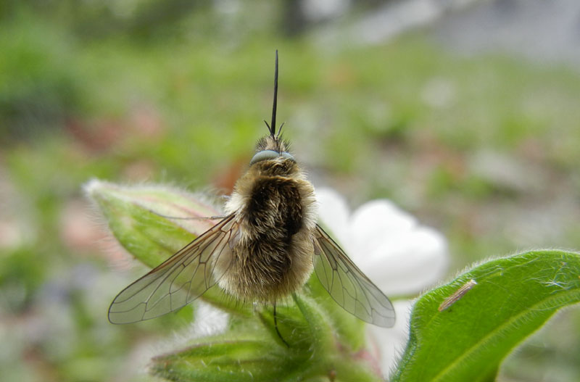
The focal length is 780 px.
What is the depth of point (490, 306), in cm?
6.6
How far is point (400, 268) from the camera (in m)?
0.083
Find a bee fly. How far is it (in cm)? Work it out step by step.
Position in the image: (259, 248)
Edges: (113, 301), (324, 231)
Span in the image = √((324 - 113)² + (301 - 231)²) = 222 px
Real span ≈ 1.8 cm
Distance from the camera = focal length × real span / span in the image = 780 × 1.8 / 222 = 6.3 cm
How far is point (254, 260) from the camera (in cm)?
6.3
